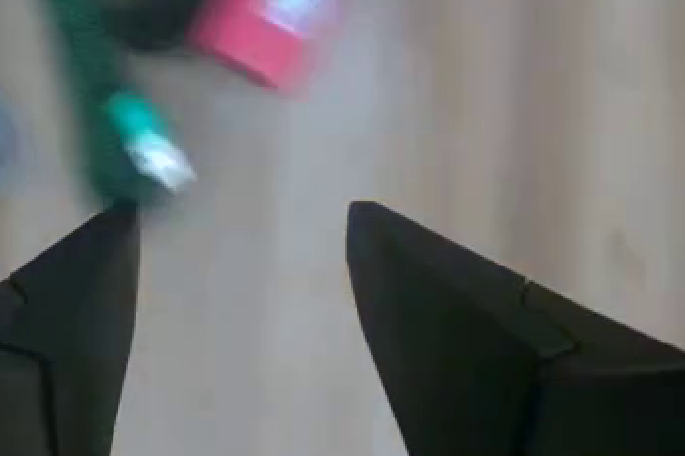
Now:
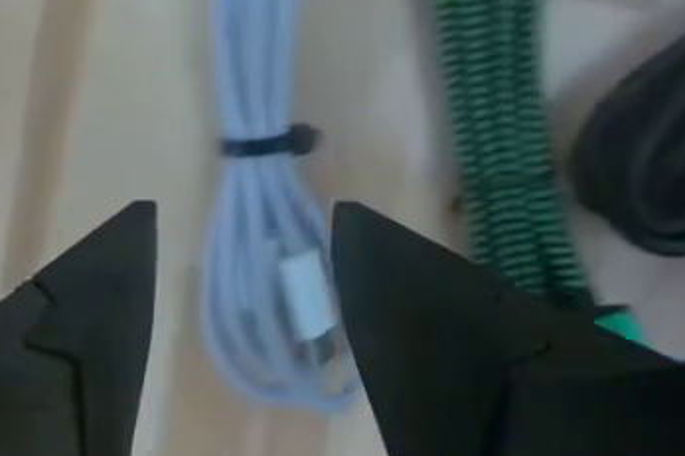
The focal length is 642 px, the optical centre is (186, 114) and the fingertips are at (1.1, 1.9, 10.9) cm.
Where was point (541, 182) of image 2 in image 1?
[93, 27]
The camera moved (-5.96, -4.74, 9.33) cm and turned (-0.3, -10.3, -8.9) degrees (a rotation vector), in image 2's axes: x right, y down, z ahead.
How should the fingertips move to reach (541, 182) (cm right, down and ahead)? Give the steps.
Same point in image 1: (93, 27)
Lens distortion: small
Corrected for the turn = (93, 27) rotated by (0.3, 10.3, 8.9) degrees = (223, 20)
Shift in x = 223 - 541 = -318 px
Pixels from centre = 223 - 186 = 37 px
Depth = (focal length · move right - pixels from centre · move ahead) / shift = (642 · (-5.96) - 37 · 9.33) / (-318) = (-3826.32 - 345.21) / (-318) = -4171.53 / (-318) = 13.1 cm
Right of the camera = (x - centre x) · depth / focal length = (541 - 186) · 13.1 / 642 = 7.2 cm
Down from the camera = (y - centre y) · depth / focal length = (182 - 114) · 13.1 / 642 = 1.4 cm
From the fingertips = (right, down, depth) - fingertips = (7.2, 1.4, 13.1) - (1.1, 1.9, 10.9) = (6.1, -0.5, 2.2) cm
Between the fingers? no
